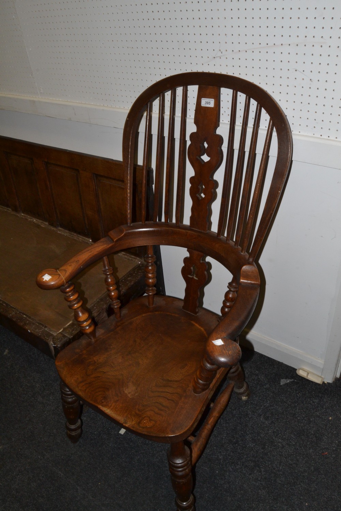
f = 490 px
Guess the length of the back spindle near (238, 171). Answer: 0.4 meters.
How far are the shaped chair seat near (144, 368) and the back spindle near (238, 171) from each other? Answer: 0.6 meters.
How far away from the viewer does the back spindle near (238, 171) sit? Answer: 1.3 meters.
